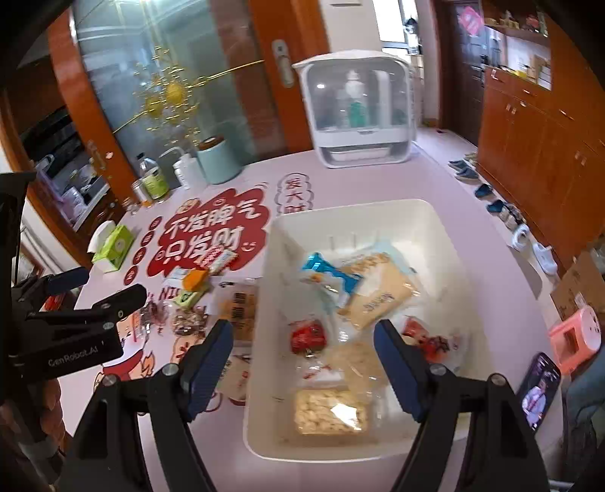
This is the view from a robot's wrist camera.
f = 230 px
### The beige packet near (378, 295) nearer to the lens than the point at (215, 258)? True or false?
true

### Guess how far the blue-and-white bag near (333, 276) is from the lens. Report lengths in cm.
28.8 centimetres

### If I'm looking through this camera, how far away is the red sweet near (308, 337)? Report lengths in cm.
27.0 centimetres

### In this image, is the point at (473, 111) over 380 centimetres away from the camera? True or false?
false

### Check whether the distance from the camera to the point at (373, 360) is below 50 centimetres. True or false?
true

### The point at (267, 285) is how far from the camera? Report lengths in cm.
28.2 centimetres

